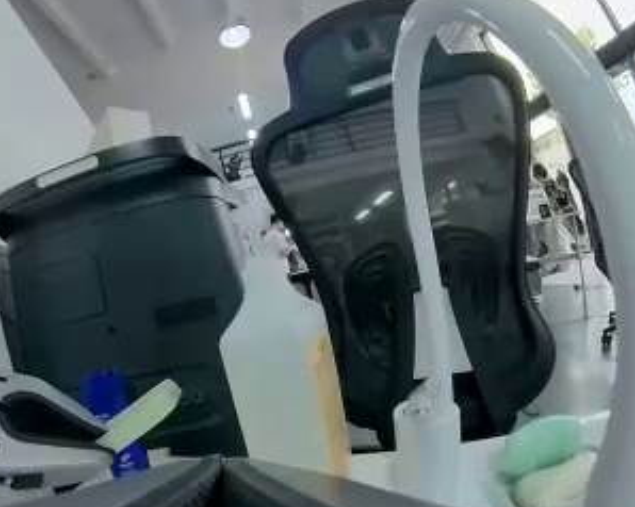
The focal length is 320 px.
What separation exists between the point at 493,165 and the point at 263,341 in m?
0.57

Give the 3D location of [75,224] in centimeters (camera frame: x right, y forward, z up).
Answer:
(-46.5, 51.5, 7.1)

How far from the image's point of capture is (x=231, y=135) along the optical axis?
259.88 inches

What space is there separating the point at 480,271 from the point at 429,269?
1.466ft

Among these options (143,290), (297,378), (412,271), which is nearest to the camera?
(297,378)

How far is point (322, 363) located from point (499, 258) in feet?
1.79

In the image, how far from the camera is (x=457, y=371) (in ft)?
1.90

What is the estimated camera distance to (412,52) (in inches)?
6.49

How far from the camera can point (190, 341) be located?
1.786 ft

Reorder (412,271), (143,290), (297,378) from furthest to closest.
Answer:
(412,271)
(143,290)
(297,378)

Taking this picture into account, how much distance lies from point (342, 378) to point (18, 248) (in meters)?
0.79

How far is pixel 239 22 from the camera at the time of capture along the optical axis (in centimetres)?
503.3

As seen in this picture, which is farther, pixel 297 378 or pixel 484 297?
pixel 484 297

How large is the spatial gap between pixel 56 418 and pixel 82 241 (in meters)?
0.45

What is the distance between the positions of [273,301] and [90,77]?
7058 mm

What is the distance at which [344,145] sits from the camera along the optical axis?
23.90 inches

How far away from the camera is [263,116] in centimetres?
663.5

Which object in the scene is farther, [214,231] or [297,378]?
[214,231]

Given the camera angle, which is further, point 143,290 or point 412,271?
point 412,271

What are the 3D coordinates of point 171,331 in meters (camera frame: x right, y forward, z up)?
(-0.266, 0.538, -0.143)

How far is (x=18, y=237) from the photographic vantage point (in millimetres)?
498

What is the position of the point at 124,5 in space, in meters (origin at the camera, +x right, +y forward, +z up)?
(-2.858, 4.119, 4.326)

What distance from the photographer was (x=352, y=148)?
1.991 ft
